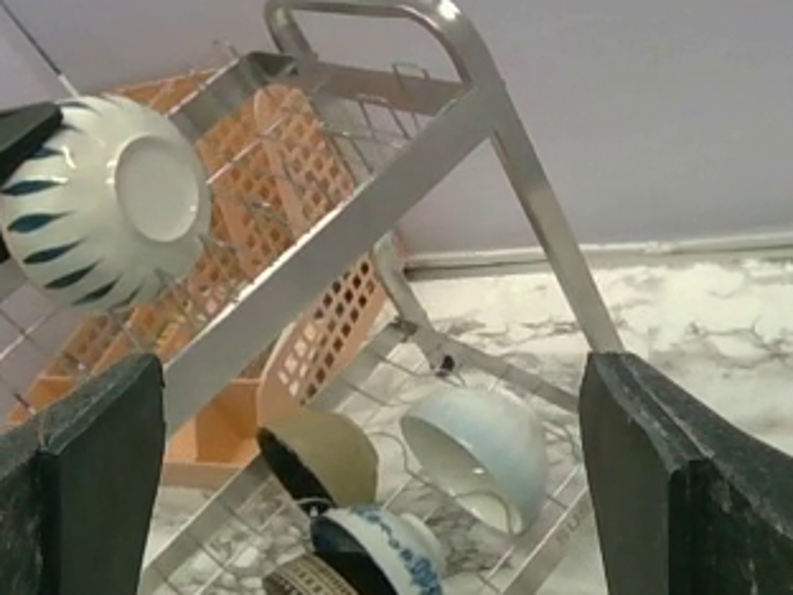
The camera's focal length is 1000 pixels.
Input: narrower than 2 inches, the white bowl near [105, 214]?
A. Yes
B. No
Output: B
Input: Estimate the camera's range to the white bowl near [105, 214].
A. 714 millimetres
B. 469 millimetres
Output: B
